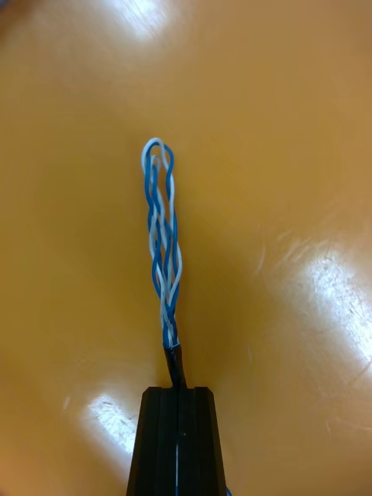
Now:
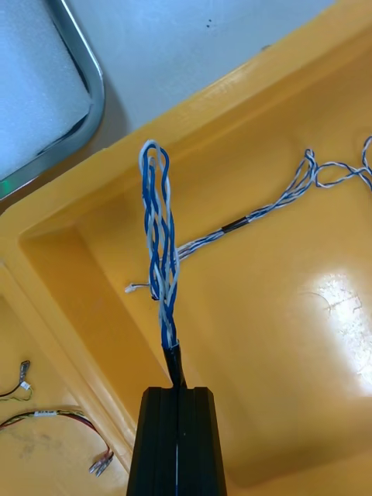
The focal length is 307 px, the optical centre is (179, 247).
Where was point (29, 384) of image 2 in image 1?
out of view
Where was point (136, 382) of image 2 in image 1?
out of view
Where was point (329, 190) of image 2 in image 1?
out of view
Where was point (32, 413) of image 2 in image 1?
out of view
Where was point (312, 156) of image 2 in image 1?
out of view
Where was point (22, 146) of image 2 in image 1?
out of view
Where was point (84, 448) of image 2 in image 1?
out of view
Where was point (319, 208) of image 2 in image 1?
out of view
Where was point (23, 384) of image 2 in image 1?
out of view
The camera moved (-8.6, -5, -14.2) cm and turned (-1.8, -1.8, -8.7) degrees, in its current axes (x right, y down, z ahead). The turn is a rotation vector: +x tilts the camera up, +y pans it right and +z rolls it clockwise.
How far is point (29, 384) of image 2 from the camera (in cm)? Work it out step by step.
Same point in image 1: out of view, so can't triangulate
Estimated depth ≈ 28.8 cm
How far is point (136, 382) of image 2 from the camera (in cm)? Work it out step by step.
Same point in image 1: out of view, so can't triangulate
Estimated depth ≈ 23.0 cm
